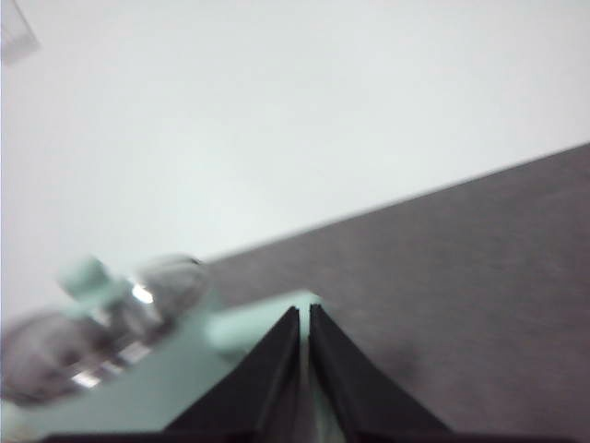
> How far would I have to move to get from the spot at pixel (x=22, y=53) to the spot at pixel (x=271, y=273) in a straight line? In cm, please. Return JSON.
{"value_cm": 60.2}
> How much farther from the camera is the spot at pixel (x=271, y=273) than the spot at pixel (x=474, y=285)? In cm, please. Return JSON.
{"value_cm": 23.4}
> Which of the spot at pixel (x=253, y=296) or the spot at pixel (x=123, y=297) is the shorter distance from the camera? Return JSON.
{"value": "spot at pixel (x=123, y=297)"}
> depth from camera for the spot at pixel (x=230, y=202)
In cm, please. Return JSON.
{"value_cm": 78.9}
